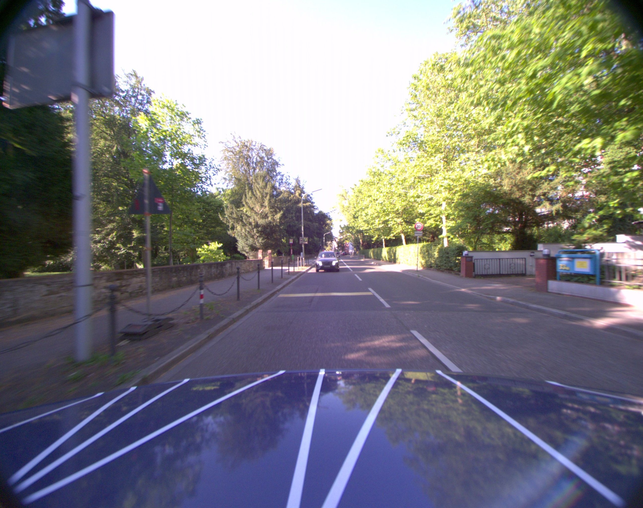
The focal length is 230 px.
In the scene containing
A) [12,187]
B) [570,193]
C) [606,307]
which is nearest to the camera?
[12,187]

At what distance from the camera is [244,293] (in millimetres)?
8768

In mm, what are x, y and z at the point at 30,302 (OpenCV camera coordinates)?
(-5967, 941, 4604)

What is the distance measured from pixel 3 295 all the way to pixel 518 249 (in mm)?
21790

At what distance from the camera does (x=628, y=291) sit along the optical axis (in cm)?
560

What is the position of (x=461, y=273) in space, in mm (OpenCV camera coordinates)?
(7869, 960, 12823)

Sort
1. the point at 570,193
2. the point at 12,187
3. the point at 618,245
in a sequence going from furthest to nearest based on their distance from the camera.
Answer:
the point at 570,193, the point at 618,245, the point at 12,187

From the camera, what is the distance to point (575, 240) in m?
7.18

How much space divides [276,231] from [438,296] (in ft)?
58.8

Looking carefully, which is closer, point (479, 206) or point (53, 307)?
point (53, 307)

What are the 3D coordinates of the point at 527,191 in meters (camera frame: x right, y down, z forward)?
(11.63, -3.70, 12.85)

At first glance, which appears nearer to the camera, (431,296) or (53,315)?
(53,315)

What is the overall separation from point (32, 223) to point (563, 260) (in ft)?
50.9

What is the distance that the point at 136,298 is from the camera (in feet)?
23.1

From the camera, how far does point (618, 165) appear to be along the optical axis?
782 centimetres

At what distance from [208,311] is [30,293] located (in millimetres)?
3336

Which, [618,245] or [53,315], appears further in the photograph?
[618,245]

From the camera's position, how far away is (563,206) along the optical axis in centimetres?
1423

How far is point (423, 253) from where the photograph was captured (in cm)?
1782

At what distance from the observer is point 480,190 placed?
483 inches

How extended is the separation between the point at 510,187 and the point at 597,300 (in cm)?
907

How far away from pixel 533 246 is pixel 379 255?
21255mm

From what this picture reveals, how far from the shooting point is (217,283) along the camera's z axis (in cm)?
1143
